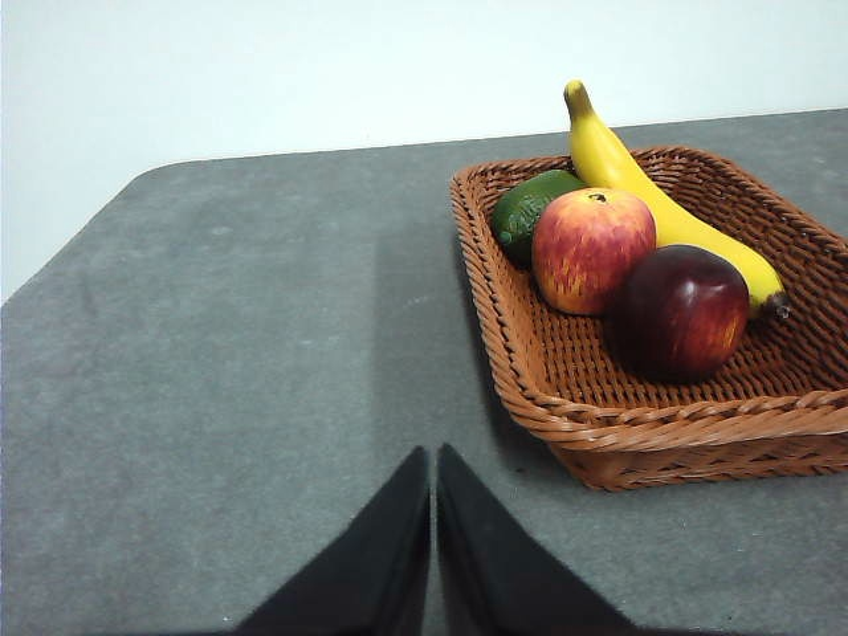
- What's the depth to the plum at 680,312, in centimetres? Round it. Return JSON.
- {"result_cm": 27}
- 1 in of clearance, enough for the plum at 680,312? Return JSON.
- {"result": false}
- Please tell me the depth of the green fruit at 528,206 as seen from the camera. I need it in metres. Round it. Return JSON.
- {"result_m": 0.39}
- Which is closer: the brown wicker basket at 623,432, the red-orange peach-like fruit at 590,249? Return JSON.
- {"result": "brown wicker basket"}
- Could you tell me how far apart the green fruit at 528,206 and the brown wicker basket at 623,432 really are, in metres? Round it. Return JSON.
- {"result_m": 0.21}
